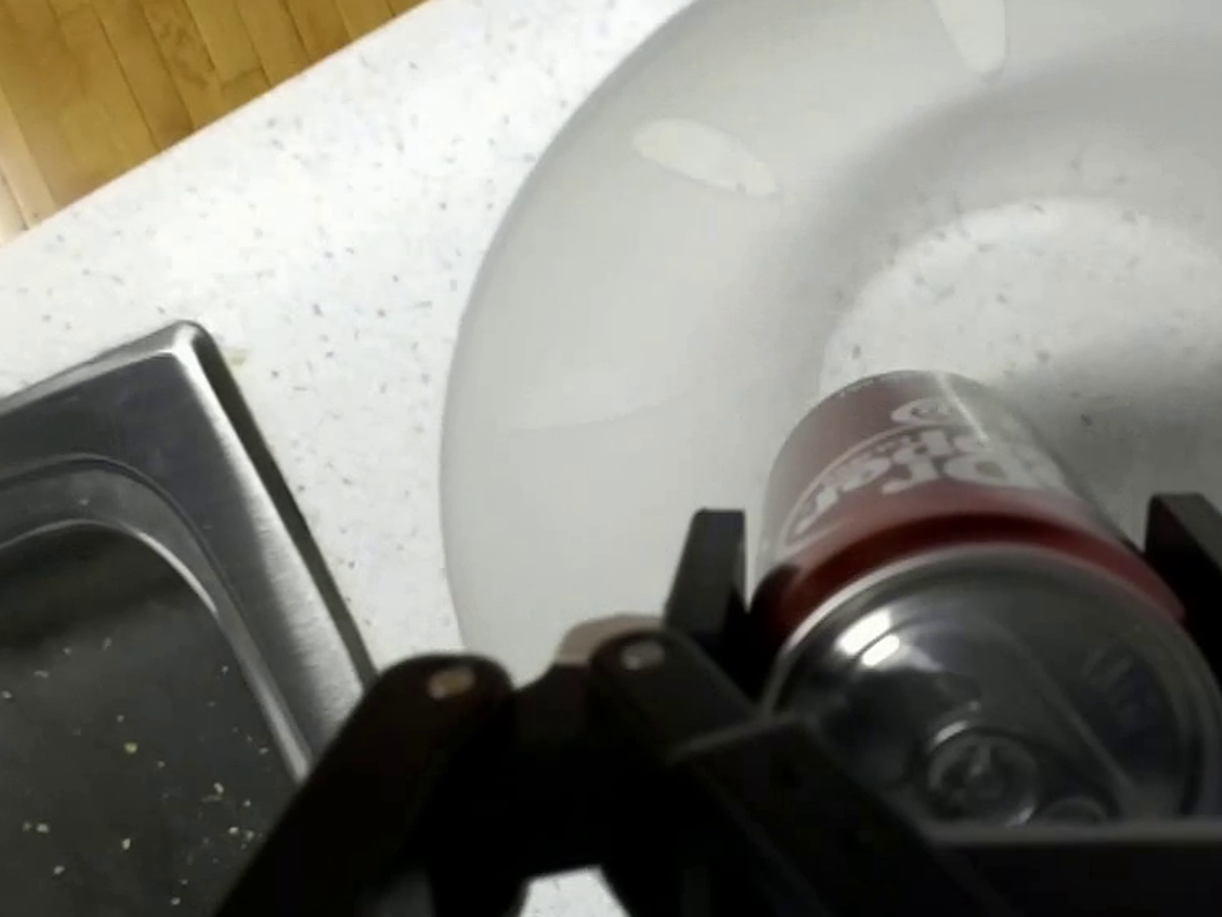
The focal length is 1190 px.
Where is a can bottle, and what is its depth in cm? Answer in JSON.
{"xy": [987, 659], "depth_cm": 13.4}
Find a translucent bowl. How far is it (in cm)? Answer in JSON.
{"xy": [1117, 145], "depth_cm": 24.0}
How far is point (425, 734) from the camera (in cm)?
10.9
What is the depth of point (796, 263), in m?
0.257
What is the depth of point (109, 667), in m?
0.388
